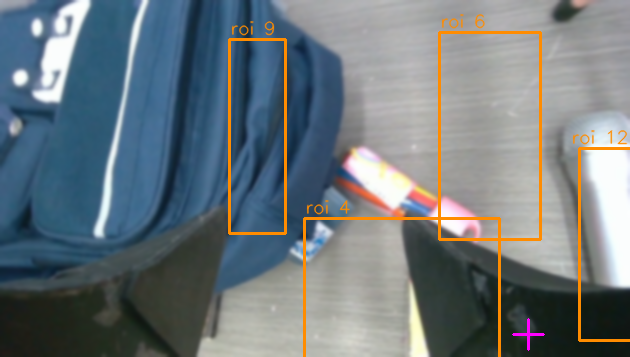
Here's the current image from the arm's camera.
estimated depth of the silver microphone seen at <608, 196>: 24.3 centimetres
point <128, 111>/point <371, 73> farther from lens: Point <371, 73>
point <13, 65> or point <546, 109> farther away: Point <13, 65>
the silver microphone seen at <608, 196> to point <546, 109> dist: 9.8 centimetres
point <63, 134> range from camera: 29.0 centimetres
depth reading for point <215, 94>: 23.5 centimetres
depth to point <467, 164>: 30.8 centimetres
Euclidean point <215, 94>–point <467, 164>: 23.2 centimetres
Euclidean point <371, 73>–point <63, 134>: 30.3 centimetres
